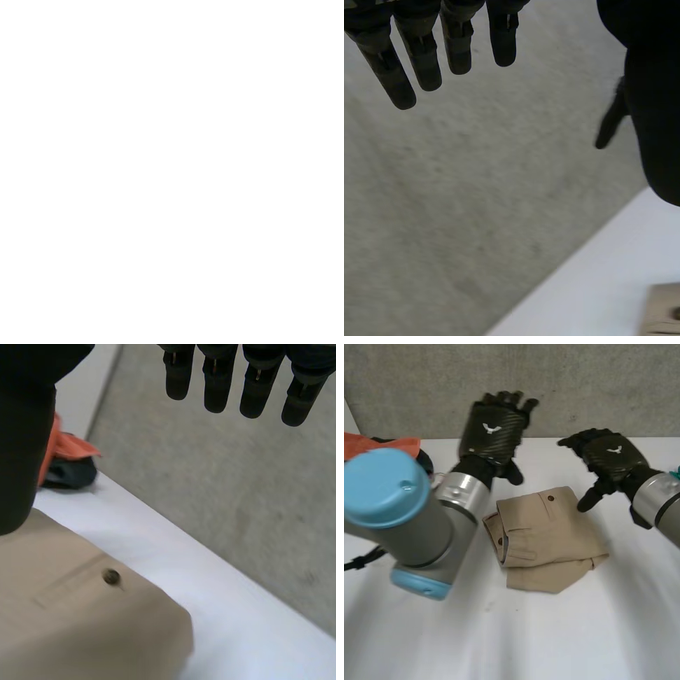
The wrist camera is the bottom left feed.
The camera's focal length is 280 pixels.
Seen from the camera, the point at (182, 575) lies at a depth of 47.6 centimeters.
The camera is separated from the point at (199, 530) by 69.3 centimeters.
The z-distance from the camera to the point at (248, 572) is 62.1 centimeters.
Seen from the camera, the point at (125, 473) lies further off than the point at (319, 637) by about 33.8 centimeters.
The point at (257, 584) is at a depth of 59.9 centimeters.
